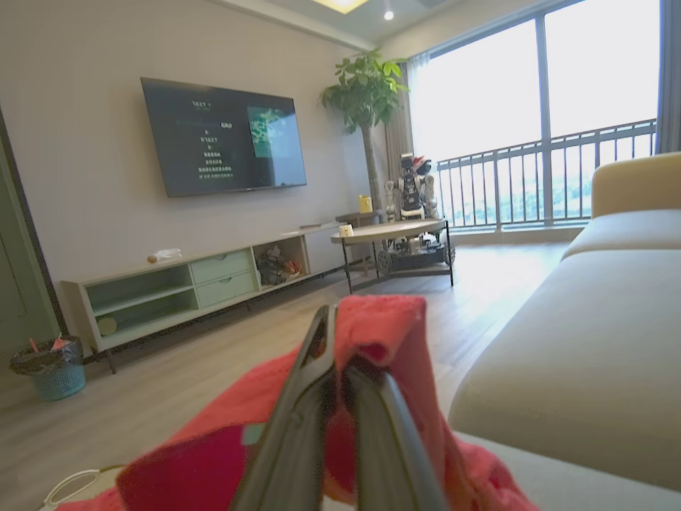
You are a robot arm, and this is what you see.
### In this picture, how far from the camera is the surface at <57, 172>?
Approximately 1.93 metres

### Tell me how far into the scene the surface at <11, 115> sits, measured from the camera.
Approximately 1.79 metres

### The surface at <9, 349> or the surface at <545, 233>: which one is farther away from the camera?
The surface at <545, 233>

